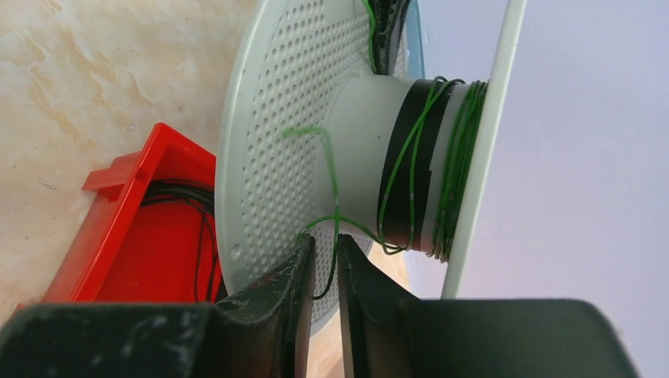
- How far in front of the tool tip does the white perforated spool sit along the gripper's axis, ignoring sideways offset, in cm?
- 3.4 centimeters
